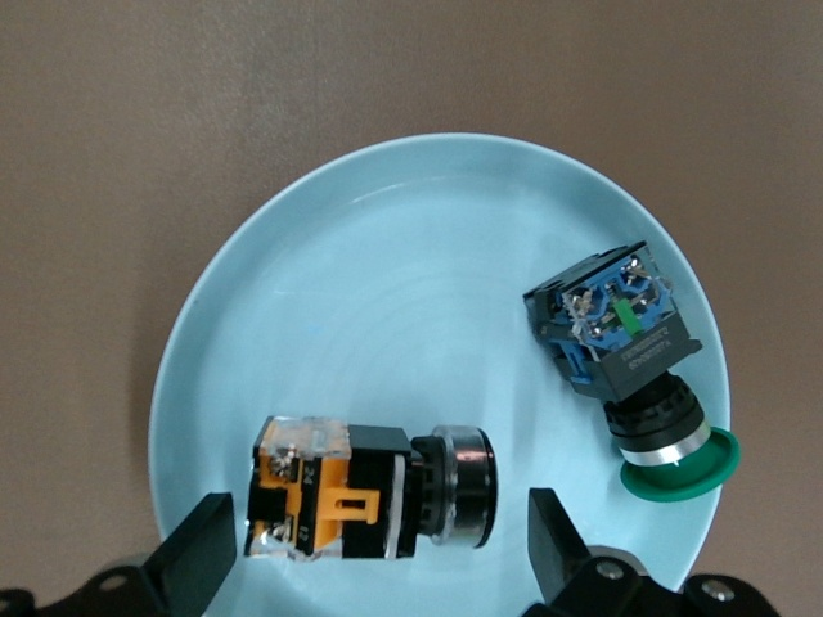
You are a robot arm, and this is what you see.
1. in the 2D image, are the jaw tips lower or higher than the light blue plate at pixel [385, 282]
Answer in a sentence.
The jaw tips are lower in the 2D image.
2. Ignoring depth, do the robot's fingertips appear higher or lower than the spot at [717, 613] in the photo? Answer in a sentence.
In the photo, the robot's fingertips appear higher than the spot at [717, 613].
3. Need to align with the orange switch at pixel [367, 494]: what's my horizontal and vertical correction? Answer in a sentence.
Slide 0.2 centimetres left and 1.8 centimetres up.
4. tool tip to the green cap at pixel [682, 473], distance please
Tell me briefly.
9.7 centimetres away.
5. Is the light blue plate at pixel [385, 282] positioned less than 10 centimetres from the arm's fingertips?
yes
